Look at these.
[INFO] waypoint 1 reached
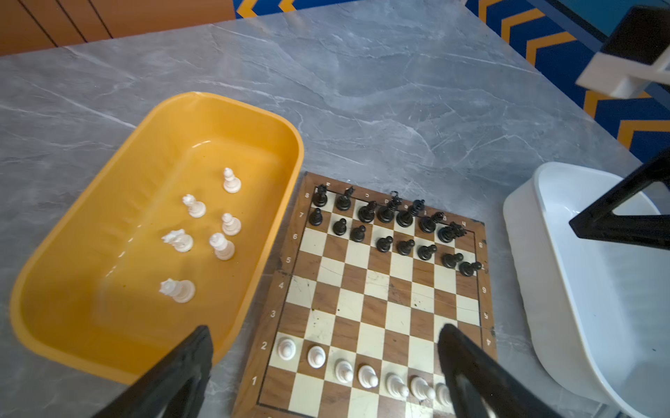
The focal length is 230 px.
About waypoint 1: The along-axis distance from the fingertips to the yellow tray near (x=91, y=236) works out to 117 mm.
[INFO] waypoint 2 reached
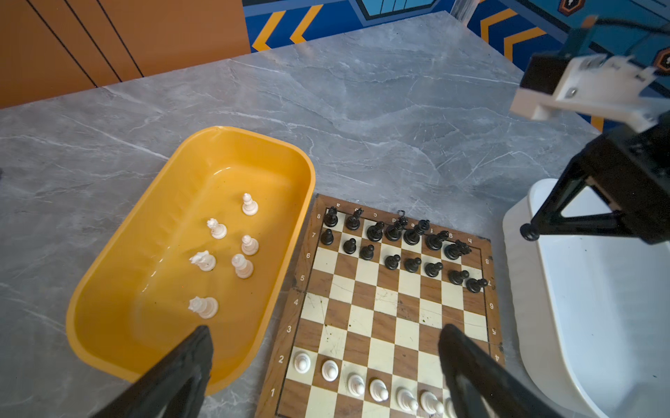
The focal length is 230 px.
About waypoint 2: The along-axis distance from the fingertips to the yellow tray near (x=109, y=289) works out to 106 mm.
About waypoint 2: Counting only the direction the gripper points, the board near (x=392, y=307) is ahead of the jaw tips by 125 mm.
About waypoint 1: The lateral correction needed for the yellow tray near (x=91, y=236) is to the left.
